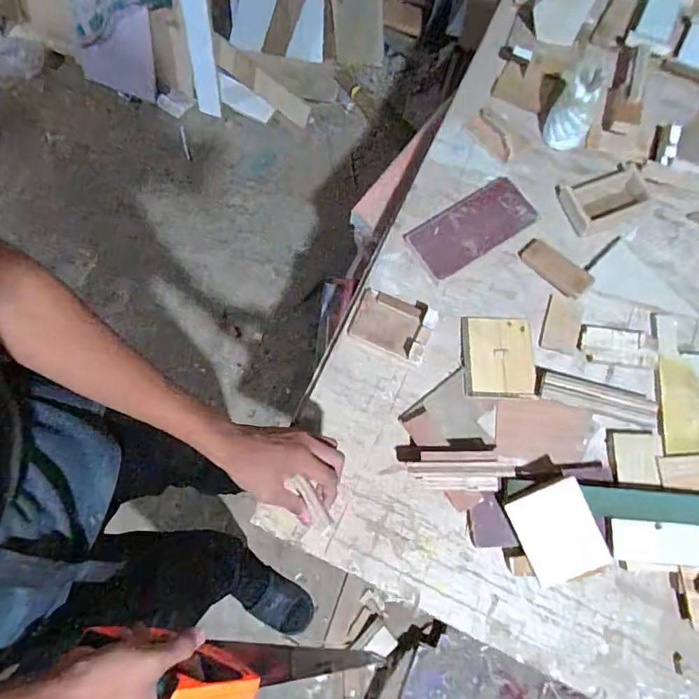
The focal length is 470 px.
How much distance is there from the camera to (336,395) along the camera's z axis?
69.5cm

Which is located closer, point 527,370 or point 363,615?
point 527,370

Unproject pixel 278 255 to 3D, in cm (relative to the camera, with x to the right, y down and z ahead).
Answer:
(-23.8, -31.6, 158.2)

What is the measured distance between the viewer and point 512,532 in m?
0.609

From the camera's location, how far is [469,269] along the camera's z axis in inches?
28.29

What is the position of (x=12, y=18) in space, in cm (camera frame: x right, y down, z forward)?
(-133.4, -131.2, 186.8)

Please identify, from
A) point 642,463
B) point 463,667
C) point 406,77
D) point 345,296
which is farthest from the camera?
point 406,77

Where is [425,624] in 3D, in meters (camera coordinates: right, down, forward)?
(0.193, 0.701, 1.200)

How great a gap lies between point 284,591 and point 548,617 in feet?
2.736

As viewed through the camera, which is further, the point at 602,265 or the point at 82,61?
the point at 82,61

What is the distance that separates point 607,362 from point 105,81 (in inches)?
81.55

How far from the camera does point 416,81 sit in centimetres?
169.1

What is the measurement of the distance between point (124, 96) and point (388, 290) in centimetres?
169.9

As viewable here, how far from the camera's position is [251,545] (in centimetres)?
129.4

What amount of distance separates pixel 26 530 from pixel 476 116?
2.791 feet

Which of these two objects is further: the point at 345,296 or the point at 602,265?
the point at 345,296

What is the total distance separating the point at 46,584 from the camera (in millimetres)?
407

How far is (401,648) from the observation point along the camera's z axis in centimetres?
118.1

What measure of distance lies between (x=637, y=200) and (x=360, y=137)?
1139 millimetres

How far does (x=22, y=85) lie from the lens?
6.493 ft

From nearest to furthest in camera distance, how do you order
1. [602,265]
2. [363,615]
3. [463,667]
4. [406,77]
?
[602,265] < [463,667] < [363,615] < [406,77]

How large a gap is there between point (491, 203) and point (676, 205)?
0.290m

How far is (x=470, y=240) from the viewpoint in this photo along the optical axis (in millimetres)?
727
